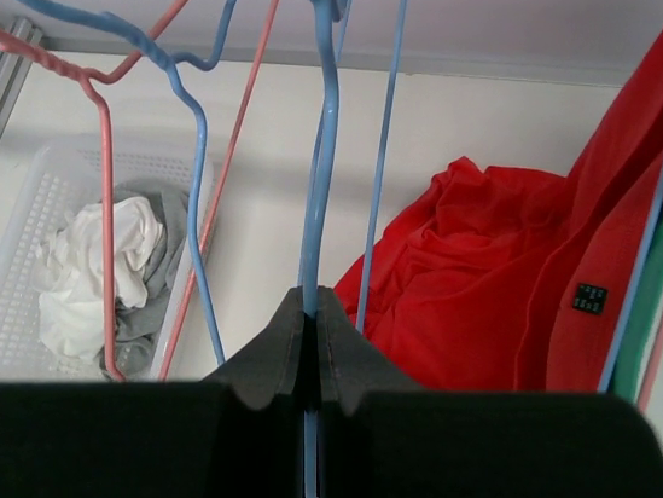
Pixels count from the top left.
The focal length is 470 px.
1. is the spot at pixel (402, 64) behind the spot at pixel (504, 230) depth-wise
Reply YES or NO.
YES
2. How far off is the spot at pixel (504, 230) from the spot at pixel (577, 227) in cm?
16.9 centimetres
3. Is the spot at pixel (92, 58) more in the foreground than the spot at pixel (577, 227)? Reply YES or NO.
NO
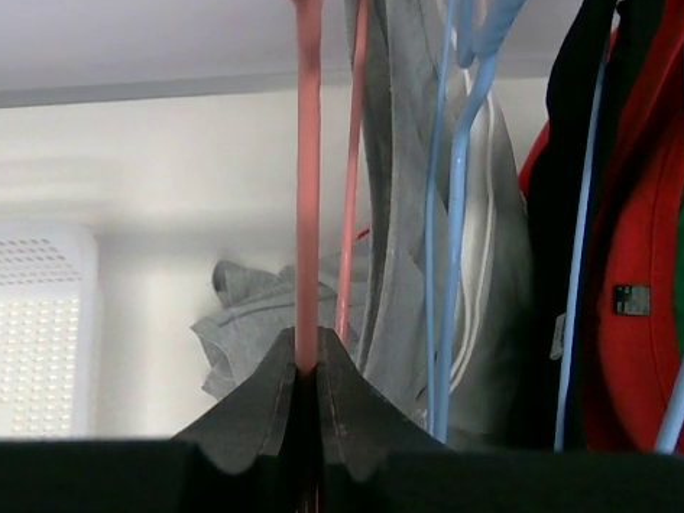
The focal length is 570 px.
4. is the spot at pixel (288, 416) behind the spot at pixel (127, 312) depth-wise
Reply YES or NO.
NO
5. How far off is the spot at pixel (398, 9) from the spot at pixel (127, 312) in cm?
45.4 centimetres
6. Is the spot at pixel (609, 224) more in the foreground than the spot at pixel (13, 139)? Reply YES or NO.
YES
